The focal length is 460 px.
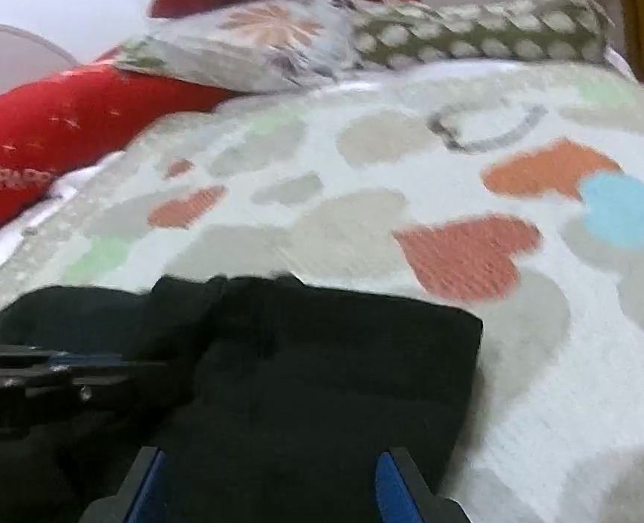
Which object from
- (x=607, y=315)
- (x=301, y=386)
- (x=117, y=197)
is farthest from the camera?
(x=117, y=197)

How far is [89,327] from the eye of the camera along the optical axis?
0.27m

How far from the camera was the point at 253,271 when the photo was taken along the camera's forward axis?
0.32m

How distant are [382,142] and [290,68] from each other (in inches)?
13.67

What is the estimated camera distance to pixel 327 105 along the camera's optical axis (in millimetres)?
589

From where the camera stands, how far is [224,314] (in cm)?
21.5

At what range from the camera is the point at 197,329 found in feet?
0.70

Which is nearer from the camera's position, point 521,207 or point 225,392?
point 225,392

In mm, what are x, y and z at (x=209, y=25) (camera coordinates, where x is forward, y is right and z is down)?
(739, -187, -438)

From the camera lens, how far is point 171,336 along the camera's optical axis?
8.34 inches

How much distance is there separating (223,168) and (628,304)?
0.43 meters

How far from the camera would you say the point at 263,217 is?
38.6cm

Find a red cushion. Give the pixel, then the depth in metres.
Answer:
(69, 148), 0.730 metres

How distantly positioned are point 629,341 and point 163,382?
22.0 centimetres

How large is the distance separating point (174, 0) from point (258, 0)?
0.16 meters

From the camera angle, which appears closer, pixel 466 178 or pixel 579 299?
pixel 579 299

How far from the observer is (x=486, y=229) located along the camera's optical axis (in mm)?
287

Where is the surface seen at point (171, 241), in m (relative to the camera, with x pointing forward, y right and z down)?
(0.403, -0.135, -0.020)
